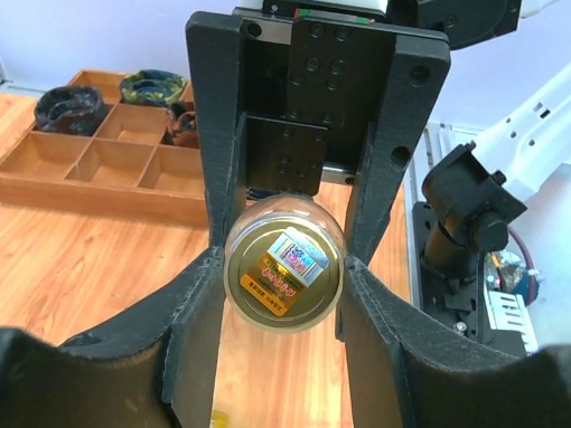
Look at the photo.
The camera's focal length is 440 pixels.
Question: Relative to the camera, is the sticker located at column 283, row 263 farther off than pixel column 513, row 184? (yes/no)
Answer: No

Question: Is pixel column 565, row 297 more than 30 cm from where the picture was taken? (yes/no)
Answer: Yes

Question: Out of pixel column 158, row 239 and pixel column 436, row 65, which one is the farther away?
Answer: Between pixel column 158, row 239 and pixel column 436, row 65, the greater distance from the camera belongs to pixel column 158, row 239.

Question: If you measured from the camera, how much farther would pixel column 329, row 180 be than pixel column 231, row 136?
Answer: How much farther pixel column 329, row 180 is than pixel column 231, row 136 from the camera: 5.6 cm.

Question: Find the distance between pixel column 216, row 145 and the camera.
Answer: Seen from the camera, pixel column 216, row 145 lies at a depth of 18.0 cm.

